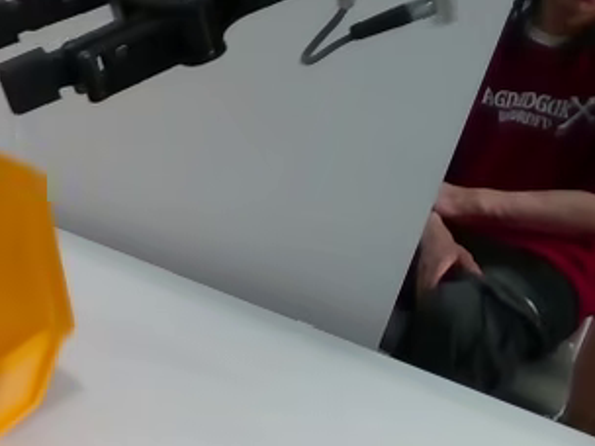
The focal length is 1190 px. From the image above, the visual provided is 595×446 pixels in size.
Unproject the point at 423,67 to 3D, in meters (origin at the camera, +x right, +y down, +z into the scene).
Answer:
(0.081, -0.101, 0.787)

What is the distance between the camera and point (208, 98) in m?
0.805

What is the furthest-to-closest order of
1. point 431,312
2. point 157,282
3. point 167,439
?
point 431,312 → point 157,282 → point 167,439

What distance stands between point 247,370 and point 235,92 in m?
0.206

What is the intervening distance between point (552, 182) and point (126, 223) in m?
1.442

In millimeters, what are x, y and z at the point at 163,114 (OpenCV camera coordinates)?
(-91, -75, 811)

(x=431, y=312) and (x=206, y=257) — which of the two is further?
(x=431, y=312)

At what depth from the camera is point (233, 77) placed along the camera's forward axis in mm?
800

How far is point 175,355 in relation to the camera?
0.677 m

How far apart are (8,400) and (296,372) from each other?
0.901 ft

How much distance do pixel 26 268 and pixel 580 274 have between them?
5.538 ft

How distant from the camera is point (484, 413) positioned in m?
0.764

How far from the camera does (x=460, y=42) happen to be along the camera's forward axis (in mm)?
781

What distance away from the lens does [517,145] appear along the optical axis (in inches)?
84.75

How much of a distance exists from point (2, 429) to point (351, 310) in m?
0.396

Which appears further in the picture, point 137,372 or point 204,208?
point 204,208

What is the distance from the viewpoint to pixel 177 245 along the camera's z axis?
82.9cm

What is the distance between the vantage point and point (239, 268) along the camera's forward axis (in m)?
0.829

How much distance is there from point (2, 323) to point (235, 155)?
1.109 ft

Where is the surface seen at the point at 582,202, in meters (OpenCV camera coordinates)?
(0.473, -0.036, 2.083)

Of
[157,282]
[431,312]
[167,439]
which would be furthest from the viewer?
[431,312]

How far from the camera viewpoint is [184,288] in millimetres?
784

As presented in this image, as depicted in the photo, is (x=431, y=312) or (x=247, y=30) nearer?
(x=247, y=30)
